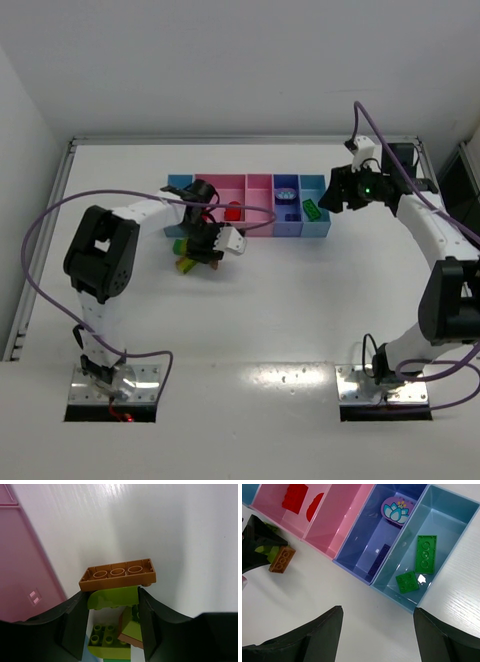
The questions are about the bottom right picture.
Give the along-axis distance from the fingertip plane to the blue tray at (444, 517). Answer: Around 19.5 centimeters forward.
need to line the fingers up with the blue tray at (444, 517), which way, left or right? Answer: Hmm, right.
